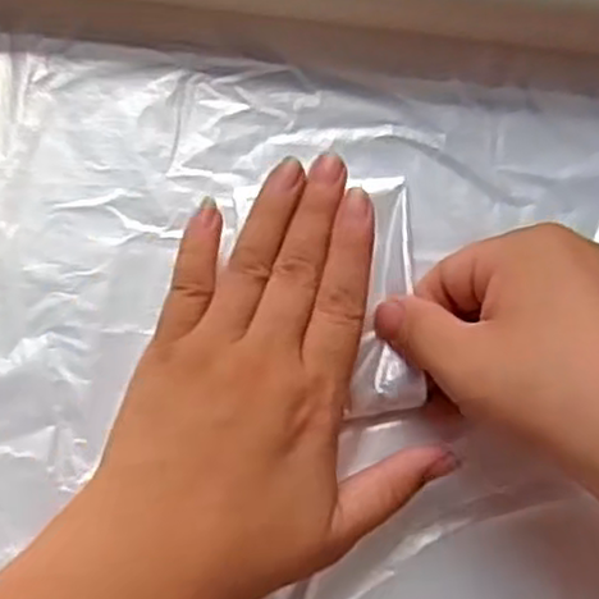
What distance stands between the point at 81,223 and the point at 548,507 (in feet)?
0.641

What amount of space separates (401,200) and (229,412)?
105 millimetres

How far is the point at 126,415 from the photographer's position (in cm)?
29.4

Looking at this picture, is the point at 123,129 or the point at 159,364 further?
the point at 123,129

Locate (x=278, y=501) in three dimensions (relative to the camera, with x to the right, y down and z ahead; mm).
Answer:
(-6, 62, 278)

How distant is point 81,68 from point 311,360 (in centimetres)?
13.4

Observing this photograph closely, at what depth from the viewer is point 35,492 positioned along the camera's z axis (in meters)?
0.312

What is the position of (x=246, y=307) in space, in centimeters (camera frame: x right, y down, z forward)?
(-1.7, 0.3, 29.9)

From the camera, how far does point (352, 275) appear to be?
11.96 inches

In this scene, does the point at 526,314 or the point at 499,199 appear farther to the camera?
the point at 499,199

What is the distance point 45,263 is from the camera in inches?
12.58

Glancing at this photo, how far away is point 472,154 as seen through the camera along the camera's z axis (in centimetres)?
33.6

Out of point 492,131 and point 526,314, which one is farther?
point 492,131

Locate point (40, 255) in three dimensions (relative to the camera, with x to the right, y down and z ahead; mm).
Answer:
(-91, -15, 320)

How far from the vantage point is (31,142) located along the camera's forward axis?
322mm

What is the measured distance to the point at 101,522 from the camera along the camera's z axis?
0.261 metres

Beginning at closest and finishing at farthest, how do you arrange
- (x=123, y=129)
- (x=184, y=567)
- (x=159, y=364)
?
(x=184, y=567) → (x=159, y=364) → (x=123, y=129)

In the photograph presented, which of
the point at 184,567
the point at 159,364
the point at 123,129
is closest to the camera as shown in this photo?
the point at 184,567

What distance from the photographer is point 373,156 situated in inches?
13.13

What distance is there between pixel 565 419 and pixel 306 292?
9.5cm

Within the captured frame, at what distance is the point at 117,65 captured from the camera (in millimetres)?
326

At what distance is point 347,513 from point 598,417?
0.287 feet

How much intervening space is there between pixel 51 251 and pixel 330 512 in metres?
0.133
